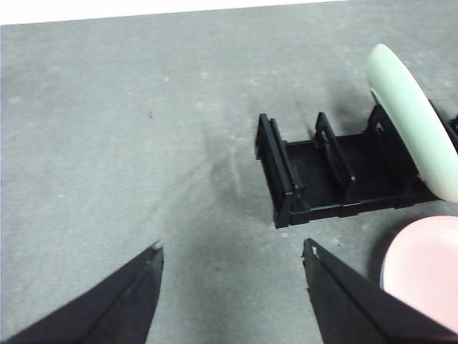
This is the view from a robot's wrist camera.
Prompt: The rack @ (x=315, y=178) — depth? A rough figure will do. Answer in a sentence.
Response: The distance between the camera and the rack @ (x=315, y=178) comes out to 43 cm.

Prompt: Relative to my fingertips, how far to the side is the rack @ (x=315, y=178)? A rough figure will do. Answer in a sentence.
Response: The side offset from the fingertips to the rack @ (x=315, y=178) works out to 11 cm right.

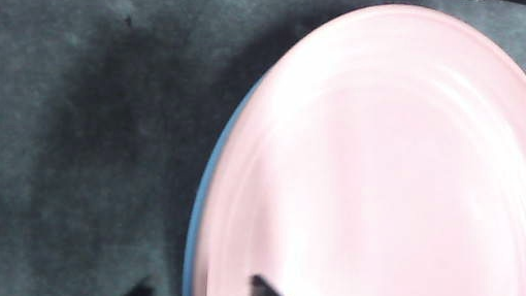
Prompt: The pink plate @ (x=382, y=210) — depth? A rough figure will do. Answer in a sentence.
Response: The distance between the camera and the pink plate @ (x=382, y=210) comes out to 20 cm.

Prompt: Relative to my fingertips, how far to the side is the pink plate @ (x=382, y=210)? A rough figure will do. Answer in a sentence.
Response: The side offset from the fingertips to the pink plate @ (x=382, y=210) works out to 7 cm right.

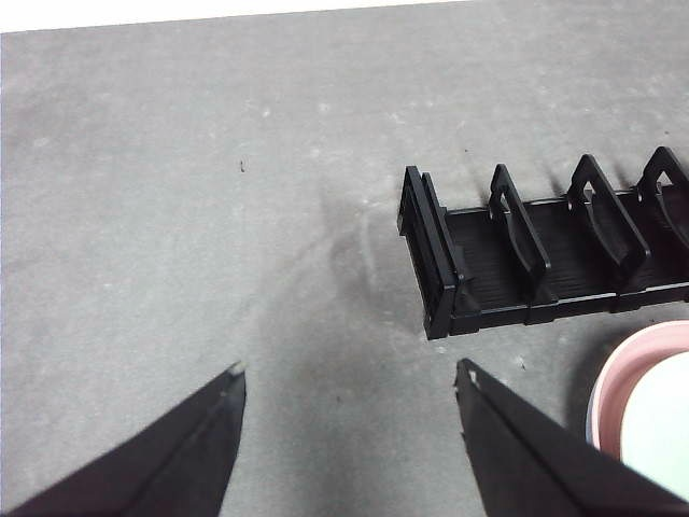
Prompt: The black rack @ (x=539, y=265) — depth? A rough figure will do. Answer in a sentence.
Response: The distance between the camera and the black rack @ (x=539, y=265) comes out to 36 cm.

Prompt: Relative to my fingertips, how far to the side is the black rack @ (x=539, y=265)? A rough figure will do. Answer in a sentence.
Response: The side offset from the fingertips to the black rack @ (x=539, y=265) works out to 14 cm right.

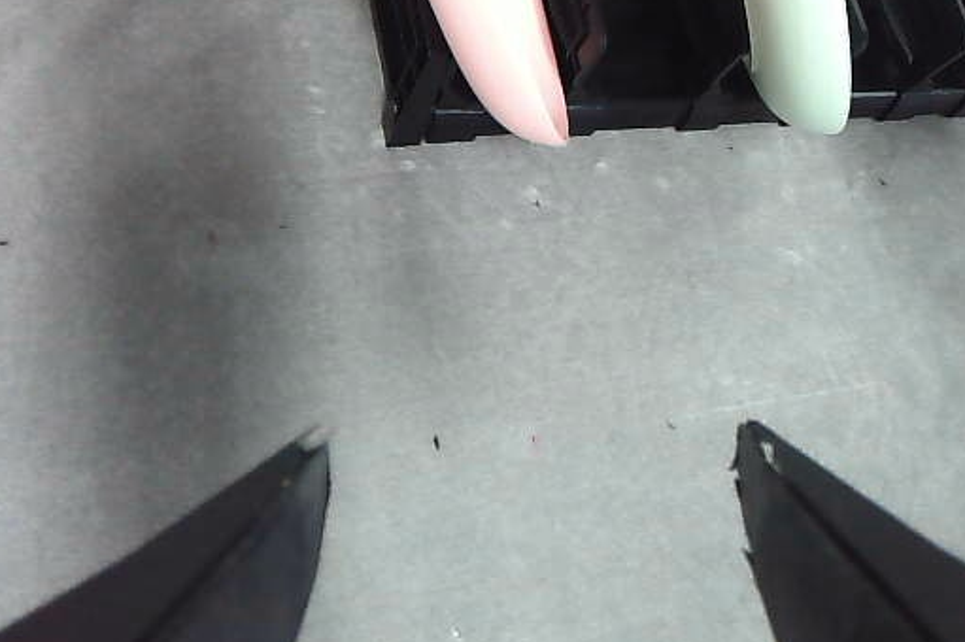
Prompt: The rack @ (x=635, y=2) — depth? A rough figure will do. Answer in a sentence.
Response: The distance between the camera and the rack @ (x=635, y=2) comes out to 46 cm.

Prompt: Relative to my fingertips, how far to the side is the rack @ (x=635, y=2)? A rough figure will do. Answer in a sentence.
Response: The side offset from the fingertips to the rack @ (x=635, y=2) works out to 5 cm right.

